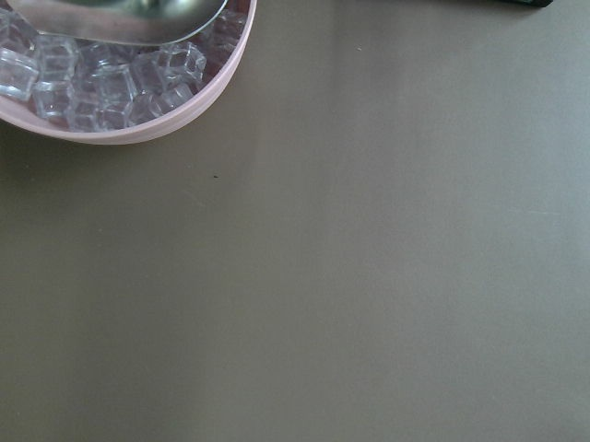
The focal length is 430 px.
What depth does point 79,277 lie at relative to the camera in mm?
327

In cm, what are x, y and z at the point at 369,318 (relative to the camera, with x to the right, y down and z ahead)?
(5.8, 7.8, 33.7)

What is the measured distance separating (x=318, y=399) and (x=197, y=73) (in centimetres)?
25.4

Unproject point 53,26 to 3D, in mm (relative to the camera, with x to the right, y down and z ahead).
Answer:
(-156, -125, 273)

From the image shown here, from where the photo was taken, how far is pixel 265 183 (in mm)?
346

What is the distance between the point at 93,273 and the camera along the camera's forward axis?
12.93 inches

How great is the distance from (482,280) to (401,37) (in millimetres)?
218

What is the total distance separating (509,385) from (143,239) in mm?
311

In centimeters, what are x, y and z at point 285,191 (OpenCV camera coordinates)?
(-0.9, -2.3, 34.6)

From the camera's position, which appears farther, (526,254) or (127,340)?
(526,254)

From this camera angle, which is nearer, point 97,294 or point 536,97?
point 97,294

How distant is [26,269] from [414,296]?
30.3 cm

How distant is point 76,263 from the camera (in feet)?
1.08

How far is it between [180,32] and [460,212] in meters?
0.25

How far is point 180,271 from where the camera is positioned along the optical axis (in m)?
0.33

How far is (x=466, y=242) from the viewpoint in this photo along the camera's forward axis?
1.148 ft

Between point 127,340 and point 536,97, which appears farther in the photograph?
point 536,97

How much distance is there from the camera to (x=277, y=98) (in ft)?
1.17

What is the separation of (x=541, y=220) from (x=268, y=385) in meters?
0.26

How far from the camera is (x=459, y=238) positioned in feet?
1.15

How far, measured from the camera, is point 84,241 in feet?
1.09
